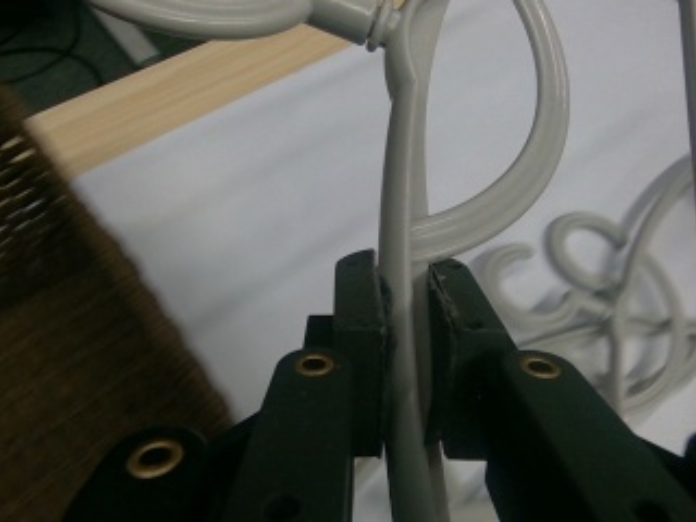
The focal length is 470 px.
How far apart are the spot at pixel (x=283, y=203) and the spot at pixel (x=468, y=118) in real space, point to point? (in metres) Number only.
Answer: 0.18
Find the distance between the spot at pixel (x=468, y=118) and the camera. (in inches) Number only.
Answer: 16
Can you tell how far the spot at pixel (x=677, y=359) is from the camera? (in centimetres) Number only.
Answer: 31
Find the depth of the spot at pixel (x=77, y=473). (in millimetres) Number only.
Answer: 250
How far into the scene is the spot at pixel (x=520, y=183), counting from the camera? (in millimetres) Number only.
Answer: 118
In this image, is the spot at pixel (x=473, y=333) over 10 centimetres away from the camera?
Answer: No
